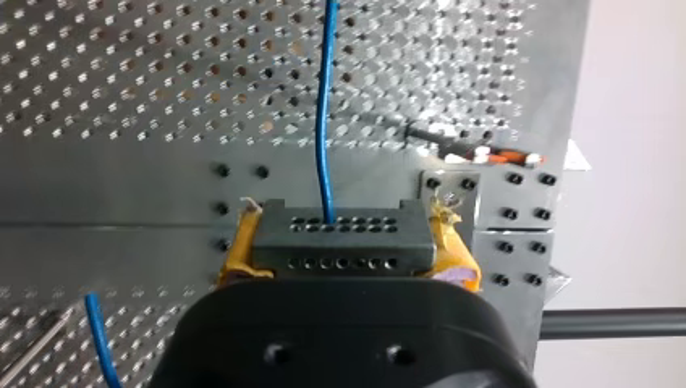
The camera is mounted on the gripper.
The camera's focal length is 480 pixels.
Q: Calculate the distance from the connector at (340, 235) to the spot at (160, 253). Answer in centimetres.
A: 30.8cm
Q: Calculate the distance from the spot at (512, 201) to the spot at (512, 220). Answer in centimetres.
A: 1.7cm
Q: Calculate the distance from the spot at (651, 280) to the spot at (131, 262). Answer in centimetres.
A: 48.6cm
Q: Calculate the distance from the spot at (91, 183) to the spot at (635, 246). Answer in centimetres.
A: 48.4cm
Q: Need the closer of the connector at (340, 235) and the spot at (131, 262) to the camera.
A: the connector at (340, 235)
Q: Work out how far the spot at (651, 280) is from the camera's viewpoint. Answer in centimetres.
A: 48.4cm
